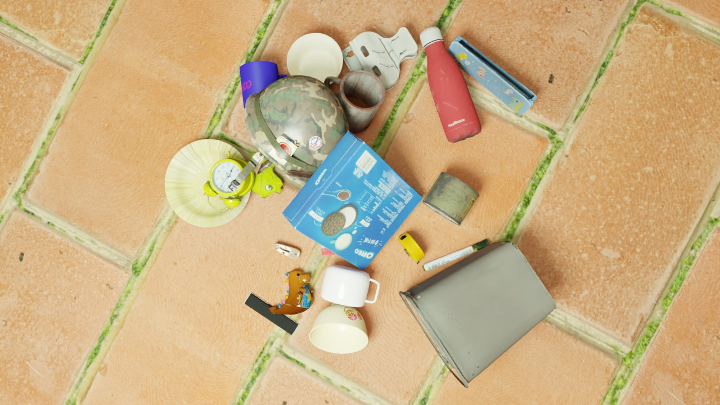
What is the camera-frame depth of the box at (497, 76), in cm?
105.5
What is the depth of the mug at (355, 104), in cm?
103.7
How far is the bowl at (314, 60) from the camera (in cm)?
107.9
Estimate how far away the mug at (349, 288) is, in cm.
104.4
